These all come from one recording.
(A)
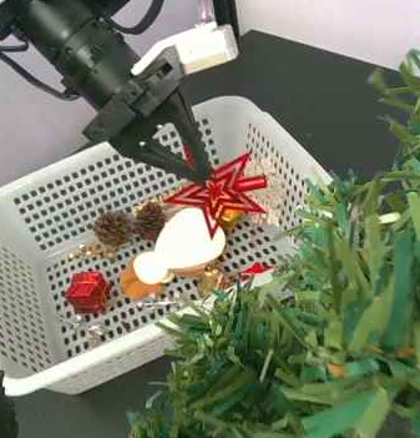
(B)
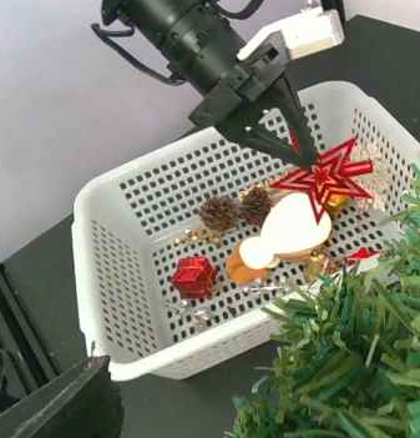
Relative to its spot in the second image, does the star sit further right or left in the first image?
Left.
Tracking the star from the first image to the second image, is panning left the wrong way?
Yes.
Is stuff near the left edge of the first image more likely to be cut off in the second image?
No.
